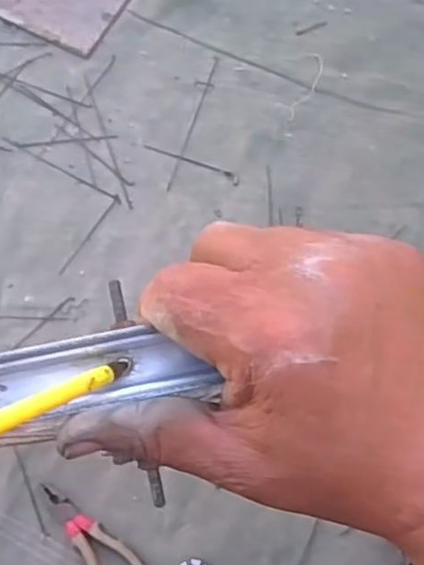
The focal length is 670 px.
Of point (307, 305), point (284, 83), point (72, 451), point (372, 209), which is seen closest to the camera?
point (307, 305)

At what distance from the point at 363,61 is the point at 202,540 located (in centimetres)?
67.2

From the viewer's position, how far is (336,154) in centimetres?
91.2

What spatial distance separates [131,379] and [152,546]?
578mm

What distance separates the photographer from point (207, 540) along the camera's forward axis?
0.742 meters

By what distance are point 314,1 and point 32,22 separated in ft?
1.323

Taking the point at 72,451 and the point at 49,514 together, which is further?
the point at 49,514

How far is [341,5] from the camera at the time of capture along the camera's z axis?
39.35 inches

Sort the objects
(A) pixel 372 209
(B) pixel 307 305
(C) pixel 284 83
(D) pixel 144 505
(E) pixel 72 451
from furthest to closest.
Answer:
(C) pixel 284 83, (A) pixel 372 209, (D) pixel 144 505, (E) pixel 72 451, (B) pixel 307 305

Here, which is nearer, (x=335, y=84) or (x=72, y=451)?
(x=72, y=451)

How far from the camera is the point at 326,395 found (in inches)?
7.63

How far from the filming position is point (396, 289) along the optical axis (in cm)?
21.3

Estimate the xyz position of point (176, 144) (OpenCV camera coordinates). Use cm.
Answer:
(-4.7, -18.5, 94.2)

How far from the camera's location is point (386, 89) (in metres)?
0.946

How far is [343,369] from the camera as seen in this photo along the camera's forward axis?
0.194m

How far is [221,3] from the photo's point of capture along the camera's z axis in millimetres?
1010

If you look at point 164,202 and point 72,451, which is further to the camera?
point 164,202

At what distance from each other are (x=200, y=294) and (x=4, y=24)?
37.17 inches

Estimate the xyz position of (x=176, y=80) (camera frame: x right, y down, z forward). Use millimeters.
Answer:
(-49, -280, 982)

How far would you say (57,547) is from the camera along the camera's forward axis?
755 millimetres

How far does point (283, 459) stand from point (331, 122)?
78.8 cm

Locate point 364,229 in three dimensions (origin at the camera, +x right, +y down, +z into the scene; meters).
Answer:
(0.198, -0.067, 0.883)

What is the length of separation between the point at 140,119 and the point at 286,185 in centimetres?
22.6
